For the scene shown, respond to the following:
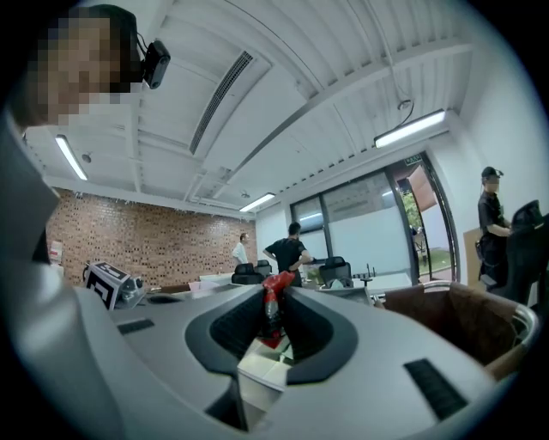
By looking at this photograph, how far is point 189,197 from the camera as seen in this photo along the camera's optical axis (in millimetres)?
2899

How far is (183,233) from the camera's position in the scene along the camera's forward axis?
2.928m

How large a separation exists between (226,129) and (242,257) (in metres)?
2.450

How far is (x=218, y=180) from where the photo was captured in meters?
2.523

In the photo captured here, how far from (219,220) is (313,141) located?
3.124 meters

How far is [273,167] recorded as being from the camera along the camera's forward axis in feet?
8.238

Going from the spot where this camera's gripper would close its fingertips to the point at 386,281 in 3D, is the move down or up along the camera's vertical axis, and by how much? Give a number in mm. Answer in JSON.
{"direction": "down", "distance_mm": 920}

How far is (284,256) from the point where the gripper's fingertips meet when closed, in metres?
1.802

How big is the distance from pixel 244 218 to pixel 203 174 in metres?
2.265

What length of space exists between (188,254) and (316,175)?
12.056ft

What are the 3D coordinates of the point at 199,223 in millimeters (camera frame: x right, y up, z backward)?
(-2021, -77, -3256)

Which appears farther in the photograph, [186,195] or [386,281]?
[186,195]

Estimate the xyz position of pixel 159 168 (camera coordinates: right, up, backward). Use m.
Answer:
(-2.192, 0.986, -1.936)

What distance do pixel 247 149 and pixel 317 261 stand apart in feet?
9.000

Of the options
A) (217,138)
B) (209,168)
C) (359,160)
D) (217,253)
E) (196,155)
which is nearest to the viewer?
(217,138)

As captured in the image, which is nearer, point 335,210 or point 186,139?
point 186,139

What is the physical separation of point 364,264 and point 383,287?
3.042 ft

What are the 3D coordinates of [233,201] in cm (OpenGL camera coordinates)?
(-120.1, 55.5, -377.3)

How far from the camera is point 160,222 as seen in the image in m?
2.600

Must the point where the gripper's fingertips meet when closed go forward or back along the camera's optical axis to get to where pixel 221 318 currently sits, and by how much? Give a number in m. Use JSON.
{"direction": "back", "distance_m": 0.048}

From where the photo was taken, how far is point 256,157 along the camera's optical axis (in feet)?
6.020

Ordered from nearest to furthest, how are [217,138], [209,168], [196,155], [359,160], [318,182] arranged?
[217,138] → [196,155] → [209,168] → [359,160] → [318,182]

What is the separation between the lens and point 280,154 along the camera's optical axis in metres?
2.183

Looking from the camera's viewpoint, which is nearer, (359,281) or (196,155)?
(196,155)

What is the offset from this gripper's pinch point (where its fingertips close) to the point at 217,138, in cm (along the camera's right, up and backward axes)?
(-65.5, 100.6, -120.7)

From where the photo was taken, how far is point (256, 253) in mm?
4230

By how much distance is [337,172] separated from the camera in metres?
2.494
